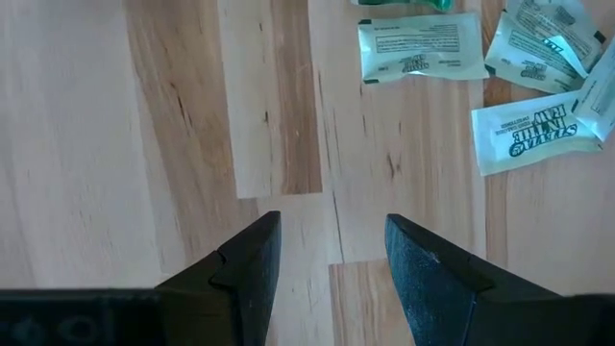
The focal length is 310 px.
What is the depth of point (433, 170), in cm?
16.6
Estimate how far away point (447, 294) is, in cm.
6.9
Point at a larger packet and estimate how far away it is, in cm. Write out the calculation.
Position in the image: (522, 61)
Opposite edges: (494, 39), (561, 92)
Apparent size = √((561 − 494)² + (92 − 39)²) = 85 px
Physical size ≈ 4.6 cm
Distance from the camera = focal length × physical size ÷ apparent size = 310 × 4.6 ÷ 85 = 16.8 cm
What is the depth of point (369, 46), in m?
0.155
